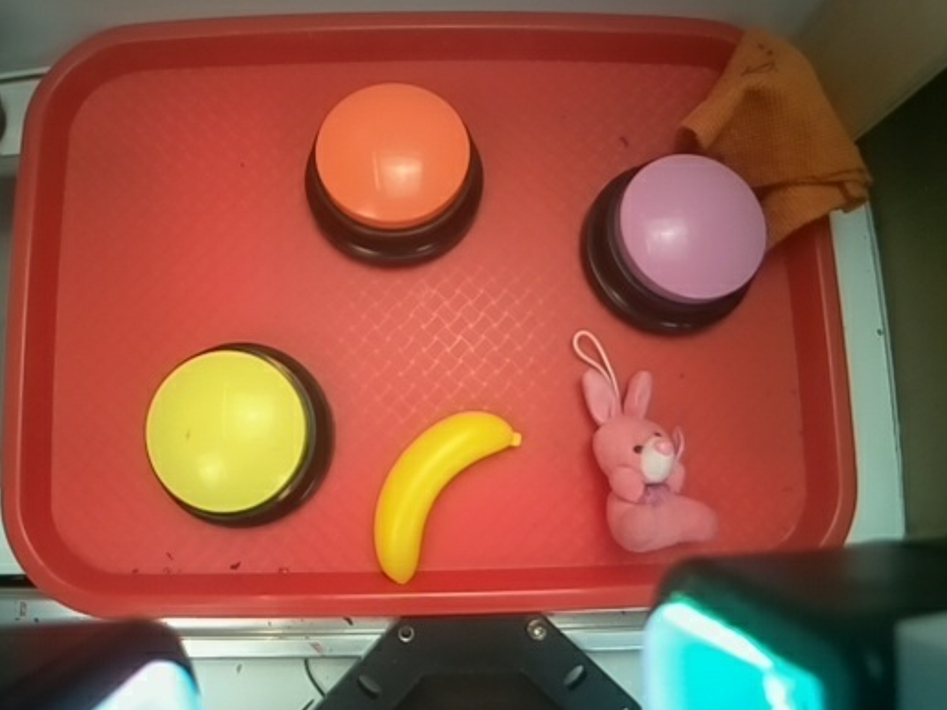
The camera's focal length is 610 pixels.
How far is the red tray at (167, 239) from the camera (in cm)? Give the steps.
Physical size: about 44.1 cm
Edge pixels: (9, 321), (838, 307)
Size in the image = sqrt((838 - 9)^2 + (321 - 307)^2) = 829 px
Distance from the camera = focal length * physical size / size in the image = 610 * 44.1 / 829 = 32.4 cm
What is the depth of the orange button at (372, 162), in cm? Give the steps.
Physical size: about 7.5 cm
Edge pixels: (321, 180), (465, 132)
Size in the image = sqrt((465 - 321)^2 + (180 - 132)^2) = 152 px
Distance from the camera = focal length * physical size / size in the image = 610 * 7.5 / 152 = 30.1 cm
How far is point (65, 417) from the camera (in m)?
0.32
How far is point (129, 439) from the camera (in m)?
0.32
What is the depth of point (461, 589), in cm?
29.8
